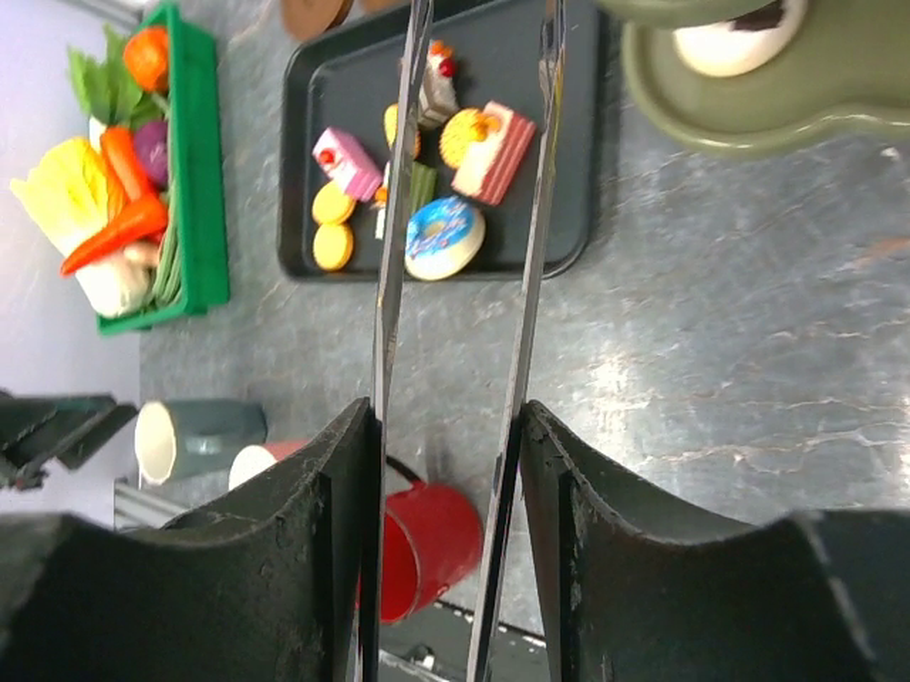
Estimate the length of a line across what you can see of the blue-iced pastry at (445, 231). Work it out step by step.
Actual size ≈ 6.2 cm
Endpoints: (445, 199), (445, 277)
Apparent size = 277 - 199 = 78 px
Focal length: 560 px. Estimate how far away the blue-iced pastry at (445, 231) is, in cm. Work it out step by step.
Depth = focal length × actual size / apparent size = 560 × 6.2 / 78 = 44.5 cm
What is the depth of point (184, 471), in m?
0.545
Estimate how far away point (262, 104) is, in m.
0.634
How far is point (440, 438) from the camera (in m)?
0.477
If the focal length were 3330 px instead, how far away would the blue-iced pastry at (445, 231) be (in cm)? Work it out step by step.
Depth = focal length × actual size / apparent size = 3330 × 6.2 / 78 = 264.7 cm
